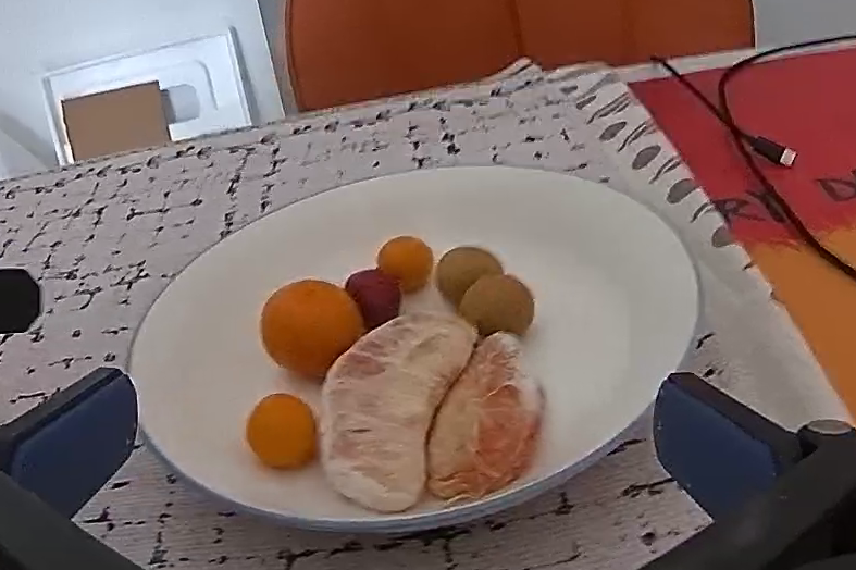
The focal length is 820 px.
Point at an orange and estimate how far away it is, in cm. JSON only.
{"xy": [310, 320], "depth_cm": 29.6}
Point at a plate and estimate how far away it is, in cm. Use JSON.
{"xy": [612, 281], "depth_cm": 30.0}
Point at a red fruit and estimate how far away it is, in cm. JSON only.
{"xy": [376, 290], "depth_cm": 31.9}
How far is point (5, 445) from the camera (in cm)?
9.0
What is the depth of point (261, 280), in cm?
34.7
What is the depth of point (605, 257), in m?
0.309
